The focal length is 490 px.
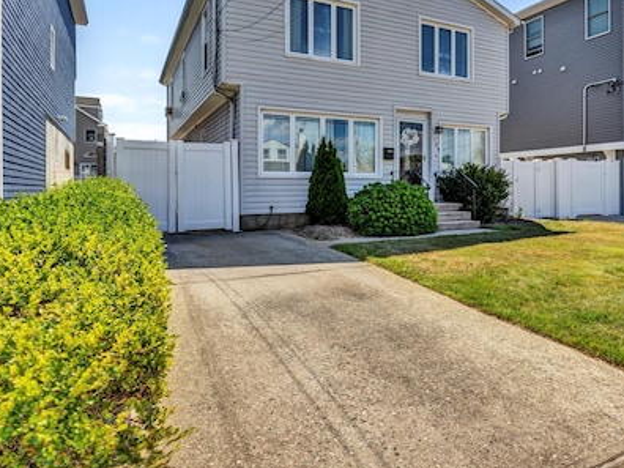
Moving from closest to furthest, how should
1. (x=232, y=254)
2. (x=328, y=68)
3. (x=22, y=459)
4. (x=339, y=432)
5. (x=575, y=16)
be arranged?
(x=22, y=459) → (x=339, y=432) → (x=232, y=254) → (x=328, y=68) → (x=575, y=16)

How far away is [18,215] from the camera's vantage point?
3.86m

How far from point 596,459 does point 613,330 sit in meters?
2.13

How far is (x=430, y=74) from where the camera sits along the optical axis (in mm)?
12915

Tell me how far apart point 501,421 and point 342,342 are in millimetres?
1597

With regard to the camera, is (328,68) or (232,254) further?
(328,68)

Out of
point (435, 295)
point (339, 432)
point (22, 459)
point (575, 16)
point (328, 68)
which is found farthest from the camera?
point (575, 16)

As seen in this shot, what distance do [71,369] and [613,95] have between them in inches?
744

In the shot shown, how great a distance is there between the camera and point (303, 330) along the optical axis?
14.8 feet

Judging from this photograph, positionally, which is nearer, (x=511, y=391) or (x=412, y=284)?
(x=511, y=391)

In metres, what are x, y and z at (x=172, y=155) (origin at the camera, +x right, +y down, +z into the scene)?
(-3.11, -1.82, 11.35)

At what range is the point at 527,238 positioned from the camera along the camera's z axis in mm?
9539

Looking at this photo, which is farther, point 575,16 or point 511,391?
point 575,16

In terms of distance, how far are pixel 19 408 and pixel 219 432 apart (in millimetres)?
1622

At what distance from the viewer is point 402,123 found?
509 inches

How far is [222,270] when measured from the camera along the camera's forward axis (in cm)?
714

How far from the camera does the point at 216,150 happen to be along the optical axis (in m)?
11.5

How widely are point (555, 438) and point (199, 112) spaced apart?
13.8m

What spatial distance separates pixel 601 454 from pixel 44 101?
13.6 m

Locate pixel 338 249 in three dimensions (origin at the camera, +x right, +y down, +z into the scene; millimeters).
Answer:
(486, 257, 8551)

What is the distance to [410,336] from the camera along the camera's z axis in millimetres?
4291

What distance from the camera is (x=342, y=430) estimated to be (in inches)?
112

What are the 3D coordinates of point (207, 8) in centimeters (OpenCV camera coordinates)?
(-270, -591, 1266)
